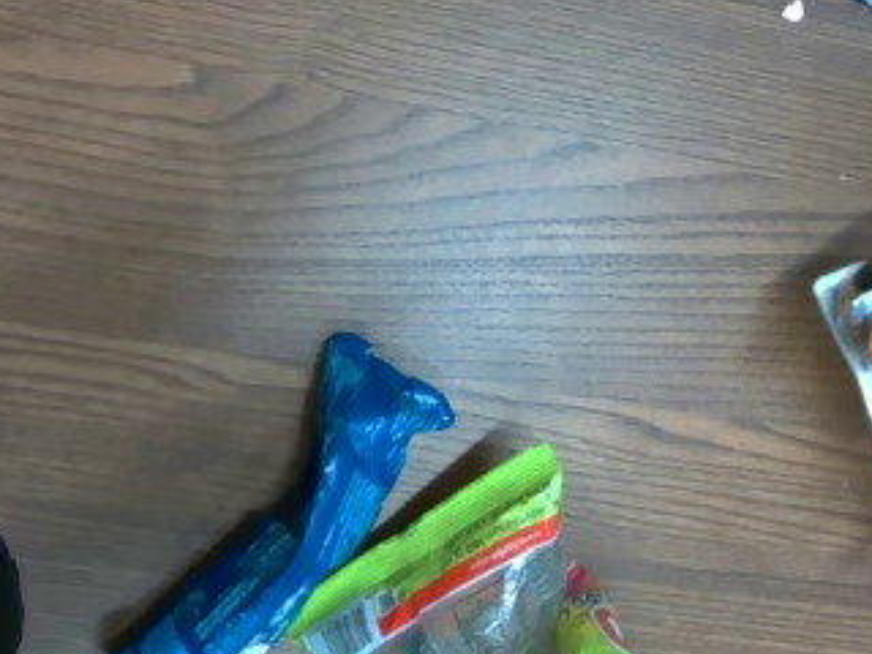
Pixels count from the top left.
Q: Is the snack bag seen at [459, 622] at a distance of less than 20 cm from the tips of the gripper fingers?
A) No
B) Yes
A: A
